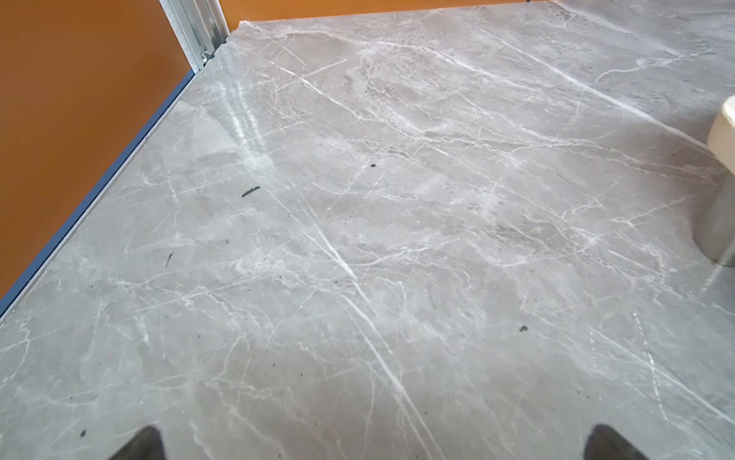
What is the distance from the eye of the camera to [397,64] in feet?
1.113

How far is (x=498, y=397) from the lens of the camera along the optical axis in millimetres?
171

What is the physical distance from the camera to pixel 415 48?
35.2 cm

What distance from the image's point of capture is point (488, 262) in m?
0.210

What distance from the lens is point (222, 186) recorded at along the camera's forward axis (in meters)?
0.281

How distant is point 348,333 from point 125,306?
123mm

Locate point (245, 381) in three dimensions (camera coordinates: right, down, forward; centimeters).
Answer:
(-5.3, 6.1, 19.5)

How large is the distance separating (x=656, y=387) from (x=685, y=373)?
1.3 centimetres

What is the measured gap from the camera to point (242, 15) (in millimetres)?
464

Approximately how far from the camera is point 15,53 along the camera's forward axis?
0.290 metres

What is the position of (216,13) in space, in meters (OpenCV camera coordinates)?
(-0.163, -0.220, 0.461)

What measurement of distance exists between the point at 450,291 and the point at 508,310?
2.7cm

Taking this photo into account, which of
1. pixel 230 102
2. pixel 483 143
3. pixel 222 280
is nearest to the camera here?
pixel 222 280

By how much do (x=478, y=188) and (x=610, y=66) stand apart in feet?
0.476

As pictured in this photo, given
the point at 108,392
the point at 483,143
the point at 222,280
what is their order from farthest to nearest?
the point at 483,143, the point at 222,280, the point at 108,392

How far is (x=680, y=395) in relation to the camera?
0.160 m

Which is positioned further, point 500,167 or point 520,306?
point 500,167

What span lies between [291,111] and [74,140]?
170mm

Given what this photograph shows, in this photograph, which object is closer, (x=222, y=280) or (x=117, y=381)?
(x=117, y=381)

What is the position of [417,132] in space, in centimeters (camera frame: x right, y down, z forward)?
(3.3, -6.1, 28.2)

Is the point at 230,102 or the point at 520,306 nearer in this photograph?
the point at 520,306

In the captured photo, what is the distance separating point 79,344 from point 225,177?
118 millimetres

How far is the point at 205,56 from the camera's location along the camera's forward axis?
1.552ft
